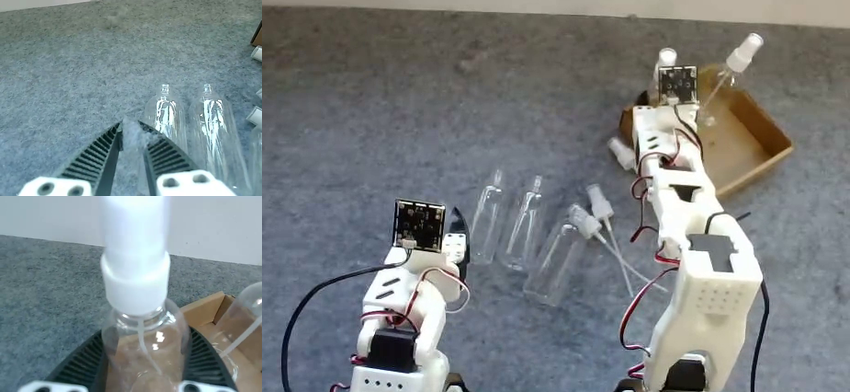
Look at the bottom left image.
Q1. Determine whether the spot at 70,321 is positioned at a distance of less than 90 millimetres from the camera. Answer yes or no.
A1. No

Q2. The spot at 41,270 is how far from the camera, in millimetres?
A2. 228

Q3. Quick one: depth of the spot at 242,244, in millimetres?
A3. 265

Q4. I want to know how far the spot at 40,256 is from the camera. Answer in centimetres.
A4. 24.4

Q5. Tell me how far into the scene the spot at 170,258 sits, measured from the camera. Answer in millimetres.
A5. 274

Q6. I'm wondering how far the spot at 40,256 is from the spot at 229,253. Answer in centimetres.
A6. 26.8

